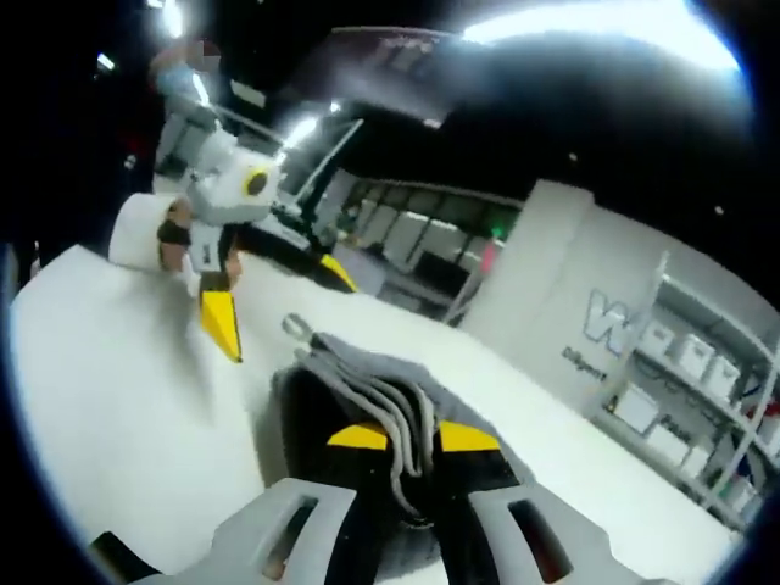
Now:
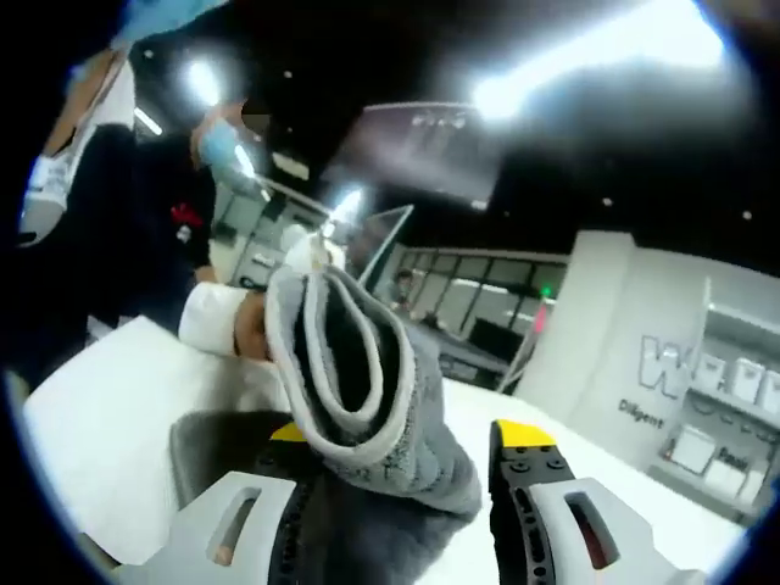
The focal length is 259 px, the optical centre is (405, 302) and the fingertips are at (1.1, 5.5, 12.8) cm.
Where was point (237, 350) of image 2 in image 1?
[162, 262]
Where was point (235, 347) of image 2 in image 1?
[161, 259]
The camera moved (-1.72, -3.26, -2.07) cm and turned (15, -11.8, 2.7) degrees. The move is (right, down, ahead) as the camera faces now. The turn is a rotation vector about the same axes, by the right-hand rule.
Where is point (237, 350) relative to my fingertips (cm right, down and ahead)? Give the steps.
In image 1: (162, 262)
Lens distortion: too large to triangulate
Depth ≈ 25.9 cm
Right of the camera ≈ -20.3 cm
Down from the camera ≈ 5.8 cm
Offset = (right, down, depth) − fingertips = (-20.3, 5.8, 25.9) − (1.1, 5.5, 12.8) = (-21.4, 0.3, 13.1) cm
Between the fingers? no
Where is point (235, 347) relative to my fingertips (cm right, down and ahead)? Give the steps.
In image 1: (161, 259)
Lens distortion: too large to triangulate
Depth ≈ 25.8 cm
Right of the camera ≈ -20.3 cm
Down from the camera ≈ 5.5 cm
Offset = (right, down, depth) − fingertips = (-20.3, 5.5, 25.8) − (1.1, 5.5, 12.8) = (-21.4, 0.0, 13.0) cm
Between the fingers? no
